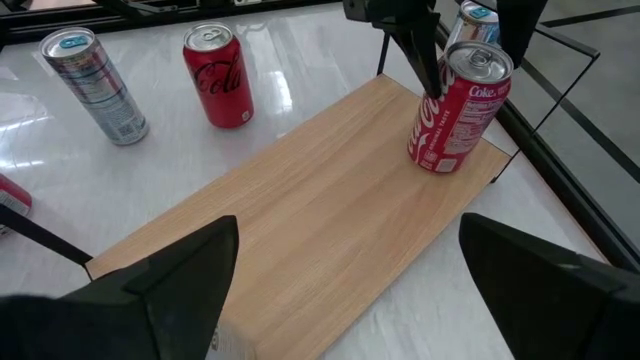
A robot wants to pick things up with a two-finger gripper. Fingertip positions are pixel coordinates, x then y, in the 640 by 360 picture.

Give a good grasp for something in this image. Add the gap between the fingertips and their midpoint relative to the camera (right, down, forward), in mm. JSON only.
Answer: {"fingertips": [[177, 68], [250, 53]], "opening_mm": 86, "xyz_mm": [-120, -141, 379]}

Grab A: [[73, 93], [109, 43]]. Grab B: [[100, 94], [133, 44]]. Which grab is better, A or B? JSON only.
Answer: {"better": "A", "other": "slips"}

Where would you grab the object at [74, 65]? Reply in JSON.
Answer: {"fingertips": [[48, 80], [117, 53]]}

